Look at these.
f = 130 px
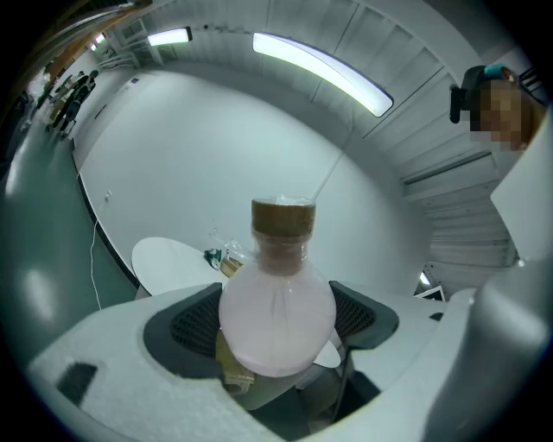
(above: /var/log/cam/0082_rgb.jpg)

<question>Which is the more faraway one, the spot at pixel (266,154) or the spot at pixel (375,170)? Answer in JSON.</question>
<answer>{"answer": "spot at pixel (375,170)"}</answer>
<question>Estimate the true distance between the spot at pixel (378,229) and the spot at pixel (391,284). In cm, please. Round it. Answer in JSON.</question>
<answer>{"answer_cm": 68}</answer>
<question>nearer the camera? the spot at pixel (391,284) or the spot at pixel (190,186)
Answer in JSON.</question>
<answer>{"answer": "spot at pixel (190,186)"}</answer>
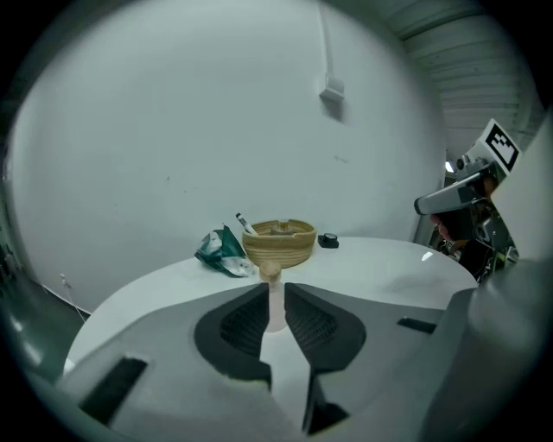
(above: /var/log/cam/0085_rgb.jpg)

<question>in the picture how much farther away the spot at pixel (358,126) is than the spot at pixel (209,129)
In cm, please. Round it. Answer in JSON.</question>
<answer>{"answer_cm": 11}</answer>
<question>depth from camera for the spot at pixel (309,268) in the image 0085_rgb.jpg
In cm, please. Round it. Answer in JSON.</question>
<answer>{"answer_cm": 33}</answer>
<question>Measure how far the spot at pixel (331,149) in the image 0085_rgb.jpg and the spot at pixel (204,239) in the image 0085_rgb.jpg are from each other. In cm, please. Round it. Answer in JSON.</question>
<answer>{"answer_cm": 51}</answer>
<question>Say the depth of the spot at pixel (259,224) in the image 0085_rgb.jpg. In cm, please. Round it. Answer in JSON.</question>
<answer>{"answer_cm": 41}</answer>
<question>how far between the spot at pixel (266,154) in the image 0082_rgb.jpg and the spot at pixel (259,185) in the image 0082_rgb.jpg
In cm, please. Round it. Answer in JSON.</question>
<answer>{"answer_cm": 29}</answer>
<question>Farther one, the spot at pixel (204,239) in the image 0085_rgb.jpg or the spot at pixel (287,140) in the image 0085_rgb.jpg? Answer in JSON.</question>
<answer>{"answer": "spot at pixel (287,140) in the image 0085_rgb.jpg"}</answer>
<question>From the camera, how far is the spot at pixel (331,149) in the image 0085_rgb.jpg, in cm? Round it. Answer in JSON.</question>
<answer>{"answer_cm": 42}</answer>
